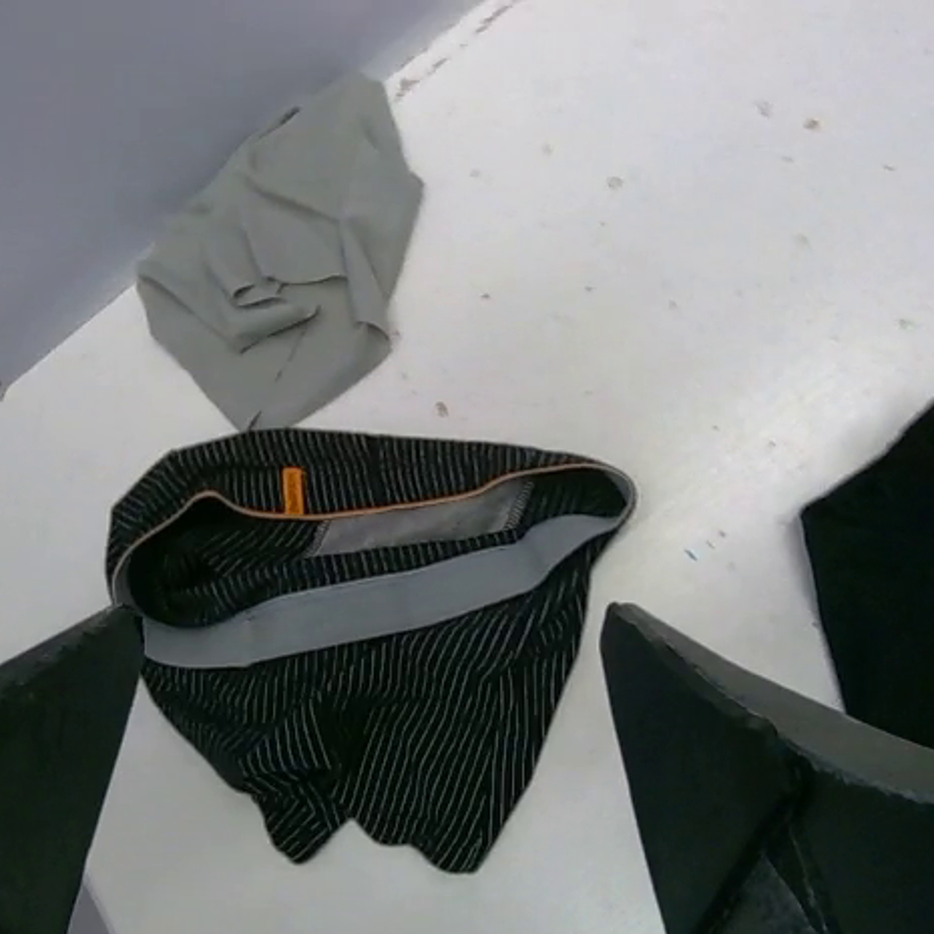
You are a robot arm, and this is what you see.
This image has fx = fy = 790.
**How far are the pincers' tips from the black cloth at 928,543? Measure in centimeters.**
about 32.0 centimeters

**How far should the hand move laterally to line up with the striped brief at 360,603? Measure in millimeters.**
19 millimeters left

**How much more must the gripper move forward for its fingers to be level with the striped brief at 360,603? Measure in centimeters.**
about 14.0 centimeters

